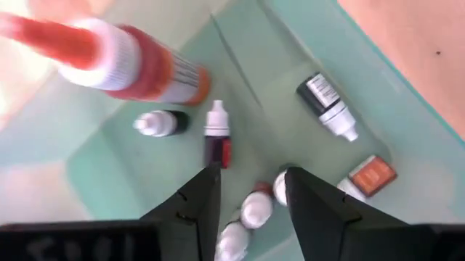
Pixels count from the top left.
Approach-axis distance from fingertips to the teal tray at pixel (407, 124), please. 47 mm
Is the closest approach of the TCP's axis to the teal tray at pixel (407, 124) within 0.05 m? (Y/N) N
